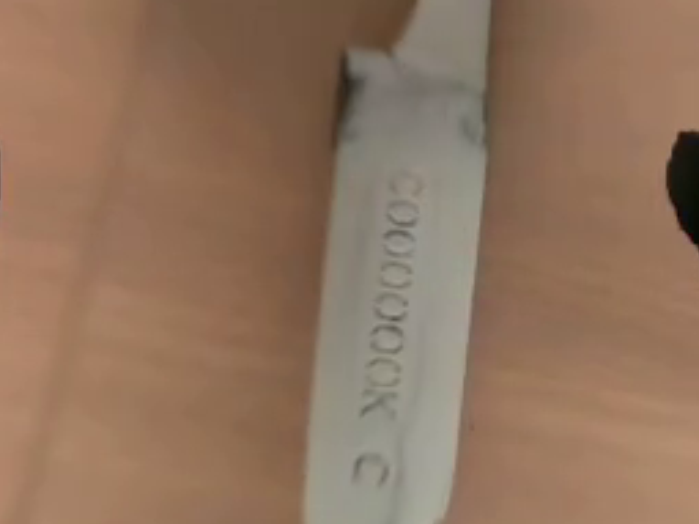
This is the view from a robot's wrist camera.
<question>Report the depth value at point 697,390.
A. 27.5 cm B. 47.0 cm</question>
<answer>A. 27.5 cm</answer>
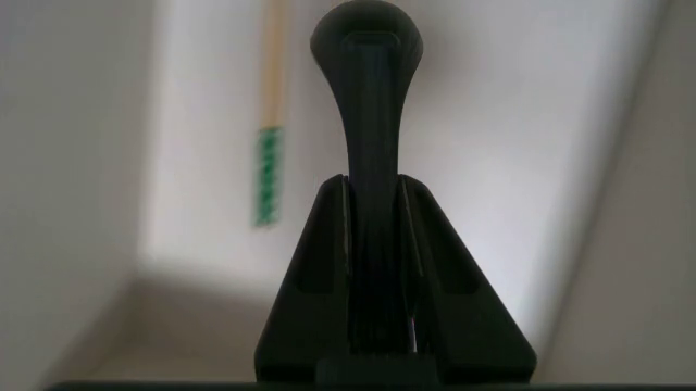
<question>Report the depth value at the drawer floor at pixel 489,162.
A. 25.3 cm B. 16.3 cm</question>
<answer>A. 25.3 cm</answer>
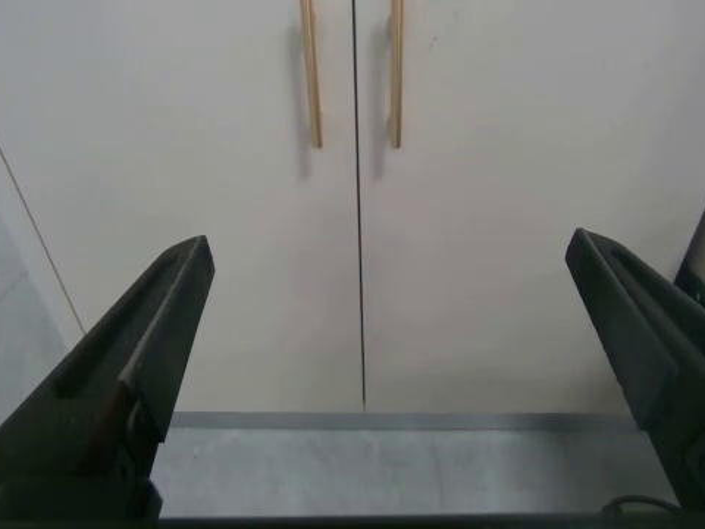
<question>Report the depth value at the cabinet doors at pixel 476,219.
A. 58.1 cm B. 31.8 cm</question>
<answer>A. 58.1 cm</answer>
